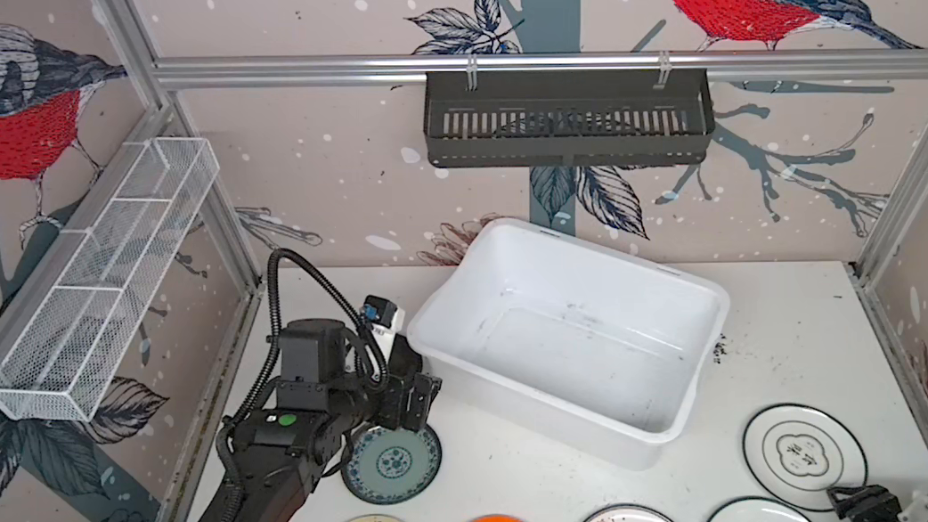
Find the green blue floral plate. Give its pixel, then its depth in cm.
(381, 466), 97.5 cm
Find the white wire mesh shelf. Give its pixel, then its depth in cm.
(123, 232), 85.4 cm
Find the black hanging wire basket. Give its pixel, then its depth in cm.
(540, 118), 107.1 cm
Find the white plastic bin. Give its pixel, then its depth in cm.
(594, 345), 112.8 cm
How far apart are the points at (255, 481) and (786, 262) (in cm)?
105.6
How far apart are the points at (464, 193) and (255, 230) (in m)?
0.400
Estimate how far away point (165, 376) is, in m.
1.010
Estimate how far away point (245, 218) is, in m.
1.183
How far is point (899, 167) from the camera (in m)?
1.096
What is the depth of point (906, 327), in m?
1.156
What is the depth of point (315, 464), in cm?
59.4
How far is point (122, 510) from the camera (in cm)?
90.7
